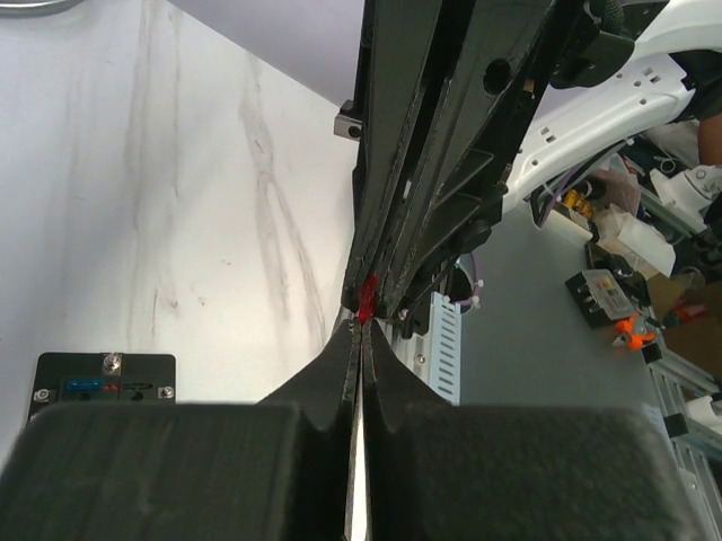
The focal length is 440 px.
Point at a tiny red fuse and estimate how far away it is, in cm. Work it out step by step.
Location: (367, 295)
Opposite edges: (363, 323), (370, 276)
Span in pixels = sqrt((370 - 363)**2 + (323 - 276)**2) = 48 px
Real span ~ 1.5 cm
Depth = focal length * real span / span in pixels = 440 * 1.5 / 48 = 13.8 cm
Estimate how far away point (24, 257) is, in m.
0.317
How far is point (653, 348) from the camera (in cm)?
70.0
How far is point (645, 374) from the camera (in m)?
0.679
